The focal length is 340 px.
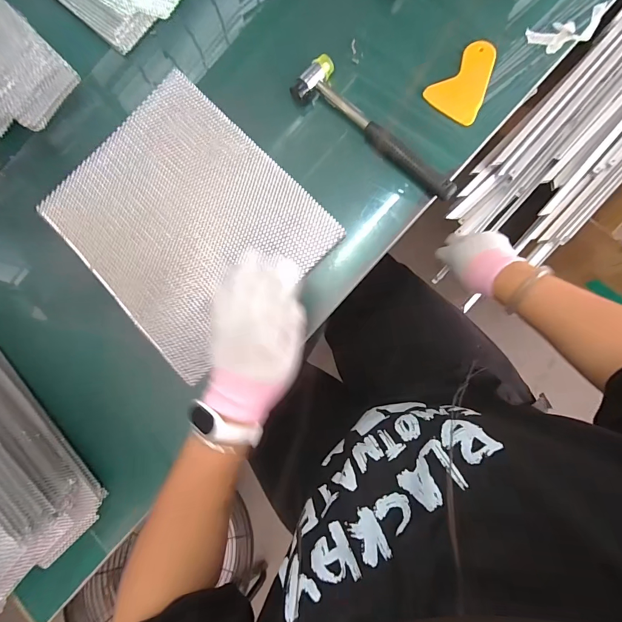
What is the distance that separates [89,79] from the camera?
0.540 meters

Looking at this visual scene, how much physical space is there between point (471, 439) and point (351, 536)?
0.374 ft

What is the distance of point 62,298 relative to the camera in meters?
0.581

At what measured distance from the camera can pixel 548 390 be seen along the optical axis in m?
1.028

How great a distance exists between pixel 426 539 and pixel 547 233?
55.0 cm

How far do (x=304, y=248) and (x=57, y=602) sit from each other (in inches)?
21.08

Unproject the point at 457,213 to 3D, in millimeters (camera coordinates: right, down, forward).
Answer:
(252, -168, 592)

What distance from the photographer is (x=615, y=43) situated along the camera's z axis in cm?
55.7

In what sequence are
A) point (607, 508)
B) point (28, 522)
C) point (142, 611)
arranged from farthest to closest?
point (28, 522) → point (142, 611) → point (607, 508)

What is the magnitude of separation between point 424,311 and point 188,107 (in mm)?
452

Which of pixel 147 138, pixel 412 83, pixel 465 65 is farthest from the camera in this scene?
pixel 412 83

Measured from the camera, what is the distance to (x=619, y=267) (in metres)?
0.647

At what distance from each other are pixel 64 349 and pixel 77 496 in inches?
9.02

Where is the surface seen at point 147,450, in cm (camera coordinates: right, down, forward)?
(-25.0, 21.4, 52.6)

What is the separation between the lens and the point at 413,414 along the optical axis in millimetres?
314

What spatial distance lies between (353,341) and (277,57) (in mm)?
864

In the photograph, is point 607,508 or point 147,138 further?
point 147,138

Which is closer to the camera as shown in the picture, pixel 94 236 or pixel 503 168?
pixel 94 236

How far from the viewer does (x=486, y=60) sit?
1.387ft

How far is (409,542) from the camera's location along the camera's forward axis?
0.239 metres

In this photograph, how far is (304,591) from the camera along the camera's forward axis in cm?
23.4

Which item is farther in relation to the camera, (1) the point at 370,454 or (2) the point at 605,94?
(2) the point at 605,94

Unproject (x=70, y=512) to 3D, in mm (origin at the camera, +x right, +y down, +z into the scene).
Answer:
(-277, 232, 396)
